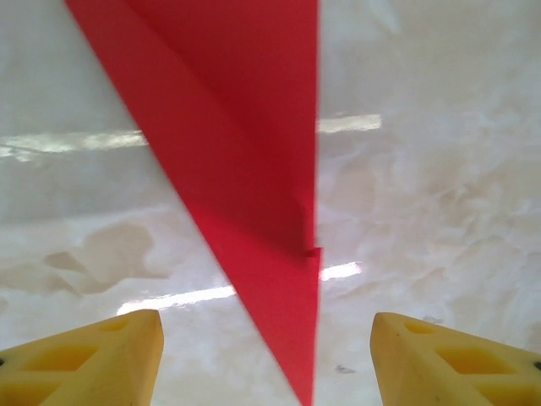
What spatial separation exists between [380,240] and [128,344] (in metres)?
0.119

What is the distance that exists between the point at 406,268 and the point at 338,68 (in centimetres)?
10.0

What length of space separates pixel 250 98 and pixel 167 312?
0.319 feet

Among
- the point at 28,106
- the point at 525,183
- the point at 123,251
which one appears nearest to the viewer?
the point at 28,106

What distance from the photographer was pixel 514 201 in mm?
167

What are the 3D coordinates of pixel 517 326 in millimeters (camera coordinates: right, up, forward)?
(148, -71, 193)

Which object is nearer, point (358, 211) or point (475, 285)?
point (358, 211)

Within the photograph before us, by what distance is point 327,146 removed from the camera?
0.138 metres

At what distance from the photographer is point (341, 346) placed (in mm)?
170

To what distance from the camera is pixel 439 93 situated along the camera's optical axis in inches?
5.58

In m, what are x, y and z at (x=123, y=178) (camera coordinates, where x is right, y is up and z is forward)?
(-0.054, 0.011, 0.126)

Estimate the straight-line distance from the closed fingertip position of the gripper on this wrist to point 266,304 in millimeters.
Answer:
60

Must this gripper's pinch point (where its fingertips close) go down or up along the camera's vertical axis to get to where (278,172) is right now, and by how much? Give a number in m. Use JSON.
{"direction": "up", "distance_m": 0.048}

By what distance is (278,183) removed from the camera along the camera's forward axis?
0.453 feet

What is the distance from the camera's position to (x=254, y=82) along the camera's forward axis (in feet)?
0.410

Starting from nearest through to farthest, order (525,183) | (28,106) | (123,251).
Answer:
(28,106), (123,251), (525,183)

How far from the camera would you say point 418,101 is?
141mm

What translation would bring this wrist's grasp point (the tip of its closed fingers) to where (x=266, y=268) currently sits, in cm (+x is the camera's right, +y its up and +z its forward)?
(0.0, 0.6, 5.4)

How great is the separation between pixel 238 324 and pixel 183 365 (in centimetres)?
3.3

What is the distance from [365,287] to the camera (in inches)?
6.39

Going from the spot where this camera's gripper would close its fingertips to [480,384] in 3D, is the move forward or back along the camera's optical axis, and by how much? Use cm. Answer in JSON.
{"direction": "back", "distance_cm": 3.5}

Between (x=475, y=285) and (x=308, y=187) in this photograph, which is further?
(x=475, y=285)

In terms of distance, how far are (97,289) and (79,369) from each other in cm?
8.2

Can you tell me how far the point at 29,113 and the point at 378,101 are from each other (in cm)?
13.1

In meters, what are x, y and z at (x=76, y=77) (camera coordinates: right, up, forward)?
(-0.065, 0.044, 0.113)

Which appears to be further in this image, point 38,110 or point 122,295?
point 122,295

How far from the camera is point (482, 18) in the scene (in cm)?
13.6
